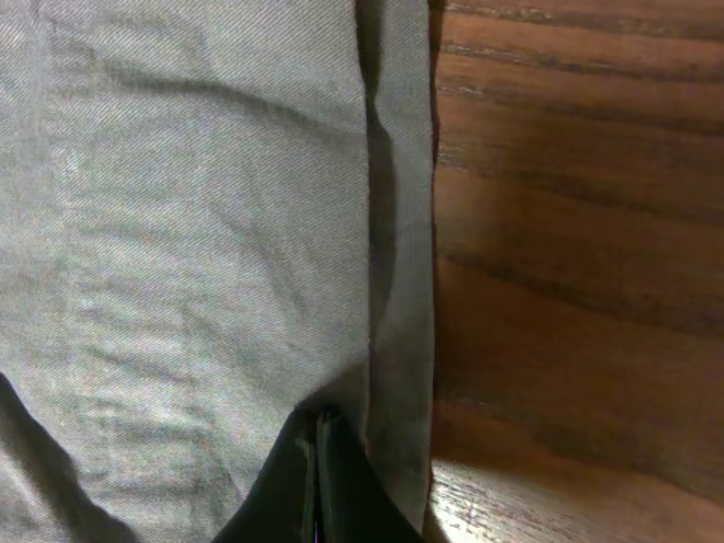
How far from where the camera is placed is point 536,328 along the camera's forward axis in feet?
0.277

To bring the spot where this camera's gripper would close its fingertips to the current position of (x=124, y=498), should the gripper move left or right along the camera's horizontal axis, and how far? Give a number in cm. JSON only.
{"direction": "left", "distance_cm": 4.7}

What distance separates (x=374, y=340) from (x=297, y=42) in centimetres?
5.4

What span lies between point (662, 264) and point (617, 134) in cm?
2.1

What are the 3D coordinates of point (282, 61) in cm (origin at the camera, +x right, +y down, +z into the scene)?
(-1.4, -3.7, 8.5)

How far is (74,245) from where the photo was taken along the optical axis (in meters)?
0.106

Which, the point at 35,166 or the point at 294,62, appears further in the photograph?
the point at 35,166

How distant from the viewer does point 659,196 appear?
3.04 inches

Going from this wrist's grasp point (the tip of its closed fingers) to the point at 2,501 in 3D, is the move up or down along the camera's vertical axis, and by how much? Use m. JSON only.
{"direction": "down", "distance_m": 0.029}

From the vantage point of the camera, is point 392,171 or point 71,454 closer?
point 392,171

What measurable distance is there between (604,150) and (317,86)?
47 mm

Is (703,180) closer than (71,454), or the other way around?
(703,180)

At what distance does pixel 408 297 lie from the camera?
0.088m

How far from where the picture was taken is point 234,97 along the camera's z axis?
9.0cm

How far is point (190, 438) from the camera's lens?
0.104m

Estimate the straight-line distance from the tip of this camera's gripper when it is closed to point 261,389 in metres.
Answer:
0.015

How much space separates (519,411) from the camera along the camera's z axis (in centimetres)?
8.8

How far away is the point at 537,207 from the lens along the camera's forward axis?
0.081 meters

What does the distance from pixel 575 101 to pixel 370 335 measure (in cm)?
5.0

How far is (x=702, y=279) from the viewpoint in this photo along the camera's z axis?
78 millimetres

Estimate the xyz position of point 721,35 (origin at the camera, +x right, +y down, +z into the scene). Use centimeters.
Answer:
(4.9, -3.2, 7.2)

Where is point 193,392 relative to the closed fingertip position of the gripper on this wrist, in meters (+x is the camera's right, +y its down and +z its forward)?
(-0.026, -0.008, 0.008)

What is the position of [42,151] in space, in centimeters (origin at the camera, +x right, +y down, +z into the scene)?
(-7.2, -2.7, 10.3)
